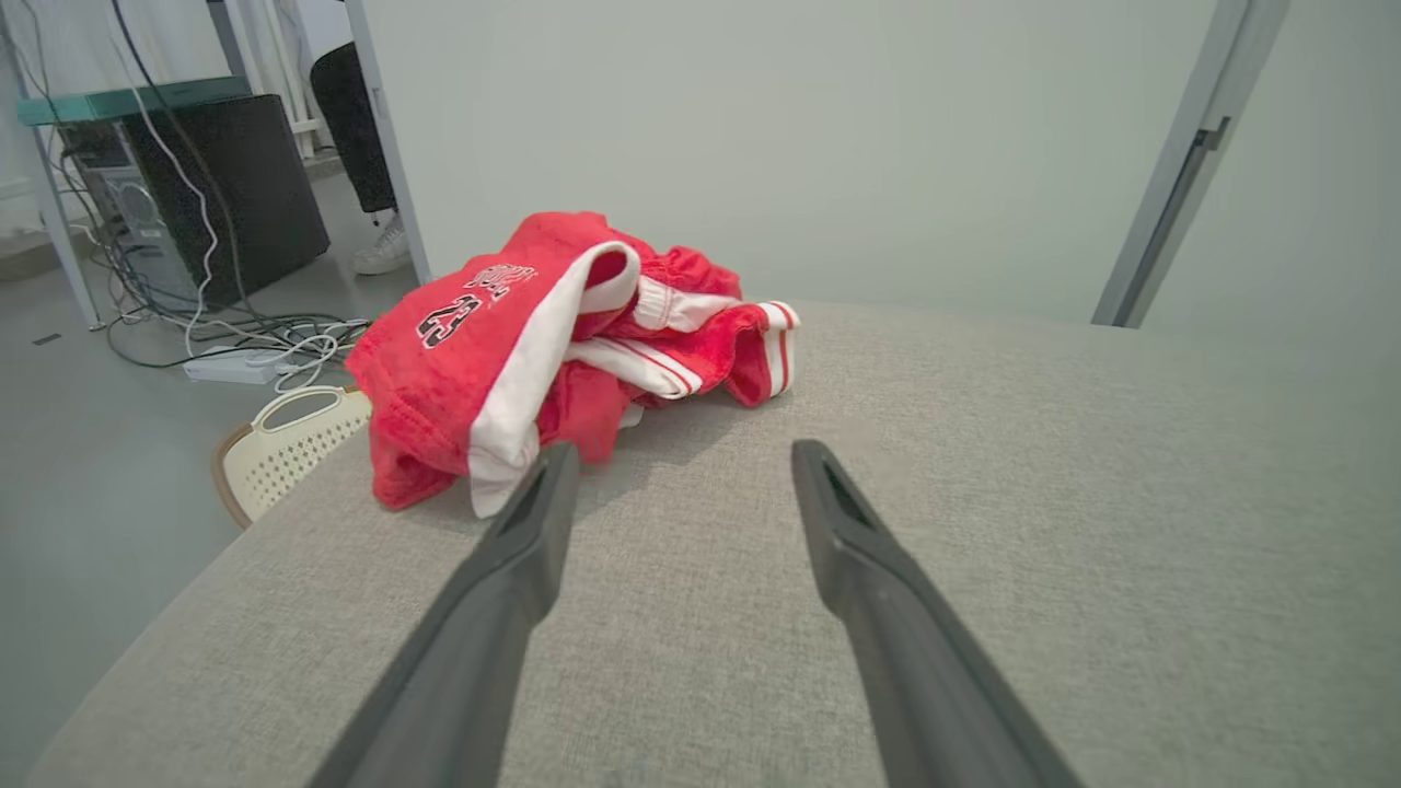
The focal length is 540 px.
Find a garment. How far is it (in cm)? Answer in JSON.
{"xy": [548, 338], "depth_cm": 19.3}
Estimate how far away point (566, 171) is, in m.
0.722
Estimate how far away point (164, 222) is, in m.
1.145
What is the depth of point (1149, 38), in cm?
52.1
